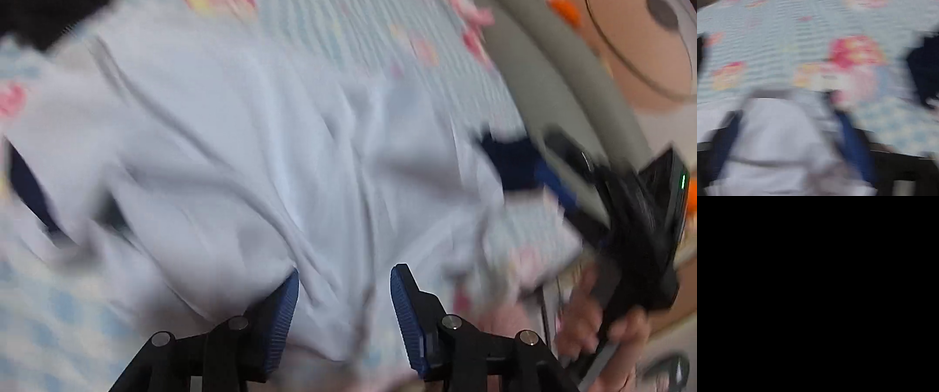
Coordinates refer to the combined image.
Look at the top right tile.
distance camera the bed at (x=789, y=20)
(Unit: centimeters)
Its depth is about 55 cm.
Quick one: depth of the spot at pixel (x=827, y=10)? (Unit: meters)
0.52 m, roughly.
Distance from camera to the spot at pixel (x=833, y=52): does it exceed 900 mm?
No
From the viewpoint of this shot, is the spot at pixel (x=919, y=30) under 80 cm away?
Yes
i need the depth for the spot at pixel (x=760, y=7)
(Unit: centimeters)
It's 73 cm away.
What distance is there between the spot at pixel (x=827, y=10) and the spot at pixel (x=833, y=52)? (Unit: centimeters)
Close to 23 cm.
